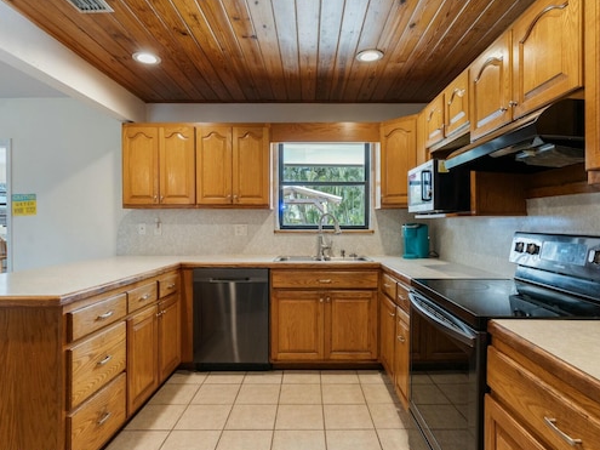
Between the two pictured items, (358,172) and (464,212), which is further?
(358,172)

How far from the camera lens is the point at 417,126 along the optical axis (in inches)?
117

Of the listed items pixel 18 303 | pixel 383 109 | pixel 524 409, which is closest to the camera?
pixel 524 409

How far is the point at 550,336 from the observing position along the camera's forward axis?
100 cm

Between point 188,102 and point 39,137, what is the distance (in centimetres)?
149

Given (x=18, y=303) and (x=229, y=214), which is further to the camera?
(x=229, y=214)

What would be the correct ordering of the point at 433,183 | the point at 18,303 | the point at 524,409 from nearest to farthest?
the point at 524,409, the point at 18,303, the point at 433,183

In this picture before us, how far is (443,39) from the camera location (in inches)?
89.2

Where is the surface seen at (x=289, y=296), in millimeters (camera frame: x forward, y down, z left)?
(2916, 569, 83)

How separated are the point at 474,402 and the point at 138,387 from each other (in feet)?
6.25

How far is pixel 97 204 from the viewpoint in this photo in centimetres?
359

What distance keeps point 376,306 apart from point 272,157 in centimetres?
162

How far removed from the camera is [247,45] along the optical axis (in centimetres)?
238

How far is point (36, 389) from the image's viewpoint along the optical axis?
1.56 m

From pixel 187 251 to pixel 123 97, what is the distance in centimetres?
147

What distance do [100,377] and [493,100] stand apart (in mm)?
2345

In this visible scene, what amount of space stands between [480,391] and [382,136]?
2395mm

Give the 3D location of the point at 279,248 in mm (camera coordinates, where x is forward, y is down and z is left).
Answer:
(3536, 221, 194)

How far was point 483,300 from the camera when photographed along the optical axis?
1.47 metres

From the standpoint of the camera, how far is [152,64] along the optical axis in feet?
8.86

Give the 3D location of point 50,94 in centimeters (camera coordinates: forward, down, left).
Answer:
(350, -124, 235)

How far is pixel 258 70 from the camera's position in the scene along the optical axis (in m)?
2.79

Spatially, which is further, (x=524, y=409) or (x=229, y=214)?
(x=229, y=214)
